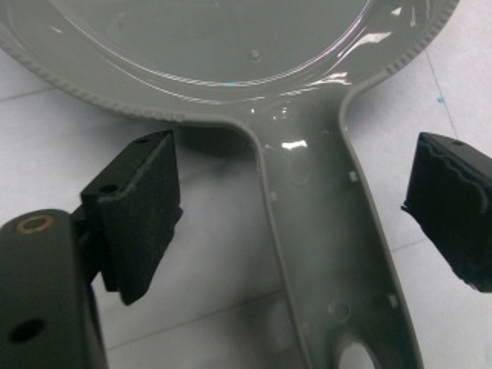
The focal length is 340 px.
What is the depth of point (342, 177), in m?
0.095
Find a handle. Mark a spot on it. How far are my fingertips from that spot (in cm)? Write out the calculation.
Where the fingertips would meet: pixel (288, 170), depth ~ 10.8 cm
Handle: pixel (345, 295), depth ~ 8.5 cm
Forward = object depth - fingertip depth = 8.5 - 10.8 = -2.3 cm
Right of the fingertips ~ 1.3 cm
Down from the fingertips ~ 3.3 cm
Straight-line distance = sqrt(forward**2 + right**2 + down**2) = sqrt((-2.3)**2 + 1.3**2 + 3.3**2) = 4.2 cm
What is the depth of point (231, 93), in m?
0.112
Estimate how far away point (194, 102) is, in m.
0.105
